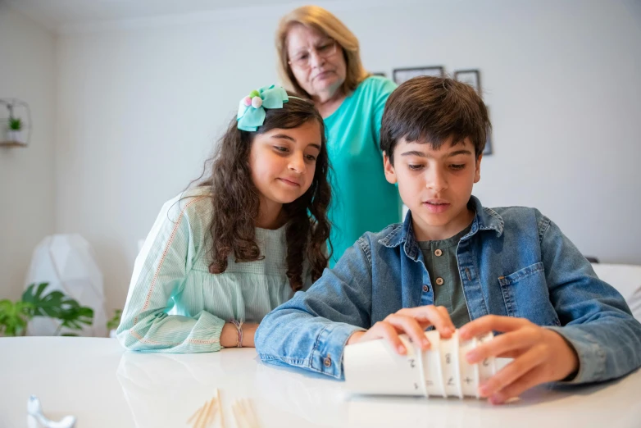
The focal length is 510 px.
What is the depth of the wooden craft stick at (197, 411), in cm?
64.7
